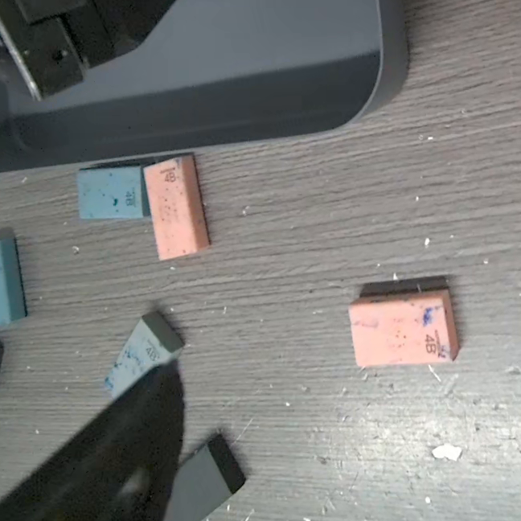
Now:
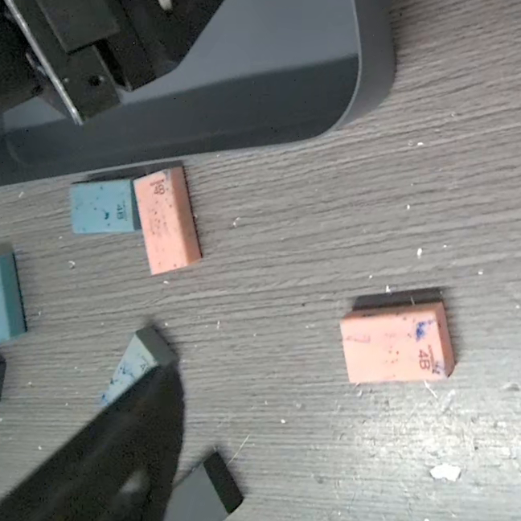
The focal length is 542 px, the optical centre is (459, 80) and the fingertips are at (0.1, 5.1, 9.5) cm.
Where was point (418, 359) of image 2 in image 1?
[424, 343]
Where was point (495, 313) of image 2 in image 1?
[499, 301]
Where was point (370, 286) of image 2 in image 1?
[378, 273]
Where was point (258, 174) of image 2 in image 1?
[269, 165]
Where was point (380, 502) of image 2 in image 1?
[382, 482]
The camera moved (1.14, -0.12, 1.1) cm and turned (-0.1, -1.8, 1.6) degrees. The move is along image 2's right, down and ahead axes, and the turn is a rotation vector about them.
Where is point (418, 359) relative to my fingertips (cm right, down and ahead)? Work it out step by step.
In image 1: (424, 343)
Lens distortion: small
Without the rotation = (424, 343) rotated by (0.1, 1.8, -1.6) degrees = (448, 342)
Parallax in x = 448 − 418 = 30 px
Pixels from centre = 448 − 459 = -11 px
Depth = (focal length × move right − pixels from centre × move ahead) / parallax = (542 × 1.14 − (-11) × 1.1) / 30 = (617.88 − (-12.1)) / 30 = 629.98 / 30 = 21.0 cm
Right of the camera ≈ -1.6 cm
Down from the camera ≈ 10.1 cm
Offset = (right, down, depth) − fingertips = (-1.6, 10.1, 21.0) − (0.1, 5.1, 9.5) = (-1.7, 5.0, 11.5) cm
If I closed now, would that point be between the fingertips? no
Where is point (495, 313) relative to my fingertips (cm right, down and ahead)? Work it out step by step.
In image 1: (499, 301)
Lens distortion: small
Without the rotation = (499, 301) rotated by (0.1, 1.8, -1.6) degrees = (522, 299)
Parallax in x = 522 − 495 = 27 px
Pixels from centre = 522 − 459 = 63 px
Depth = (focal length × move right − pixels from centre × move ahead) / parallax = (542 × 1.14 − 63 × 1.1) / 27 = (617.88 − 69.3) / 27 = 548.58 / 27 = 20.3 cm
Right of the camera ≈ 1.4 cm
Down from the camera ≈ 8.2 cm
Offset = (right, down, depth) − fingertips = (1.4, 8.2, 20.3) − (0.1, 5.1, 9.5) = (1.3, 3.1, 10.8) cm
If I closed now, would that point be between the fingertips? no
